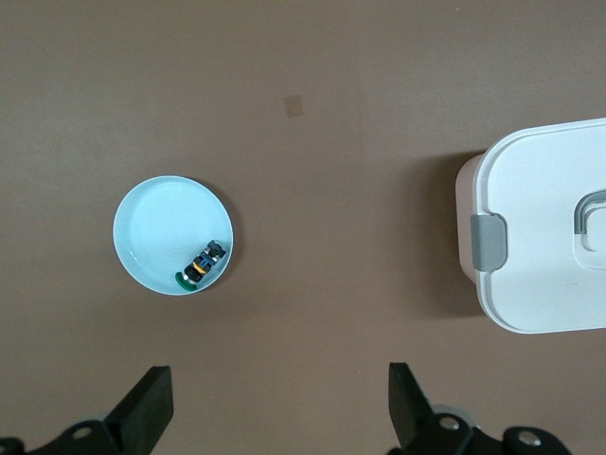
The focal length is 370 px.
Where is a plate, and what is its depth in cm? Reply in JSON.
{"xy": [169, 217], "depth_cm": 56.8}
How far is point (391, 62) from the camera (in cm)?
52.2
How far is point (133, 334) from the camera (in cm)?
60.4
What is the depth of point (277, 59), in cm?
52.6
